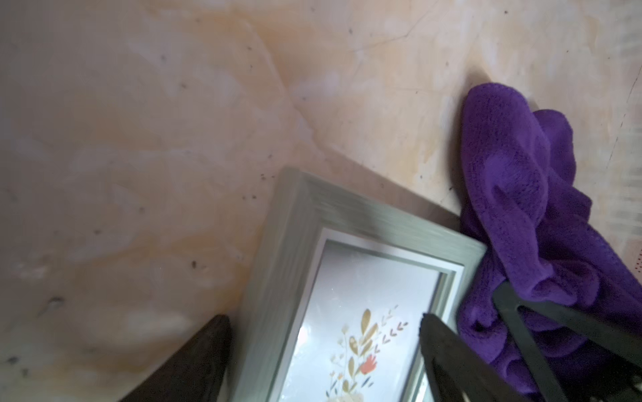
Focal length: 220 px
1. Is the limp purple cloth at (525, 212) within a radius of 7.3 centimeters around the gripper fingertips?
no
